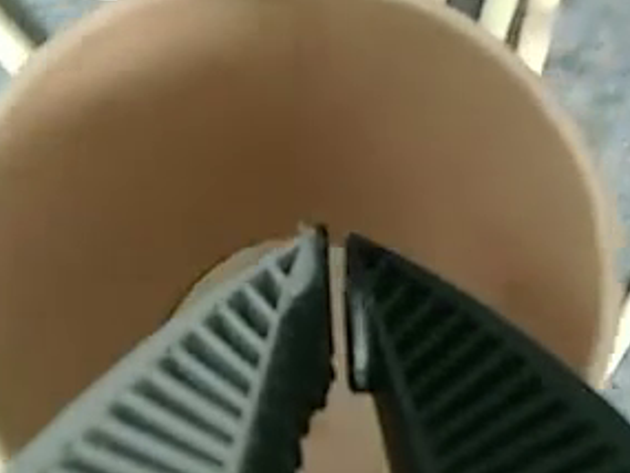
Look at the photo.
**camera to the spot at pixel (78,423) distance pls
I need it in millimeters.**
approx. 100 mm

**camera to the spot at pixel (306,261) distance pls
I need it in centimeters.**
approx. 12.4 cm

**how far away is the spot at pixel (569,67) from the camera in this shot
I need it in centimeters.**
approx. 20.0 cm

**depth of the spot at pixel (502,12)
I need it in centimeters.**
approx. 19.3 cm

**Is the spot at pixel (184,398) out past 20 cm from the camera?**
no

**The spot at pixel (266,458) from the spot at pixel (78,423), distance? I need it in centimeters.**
approx. 1.8 cm

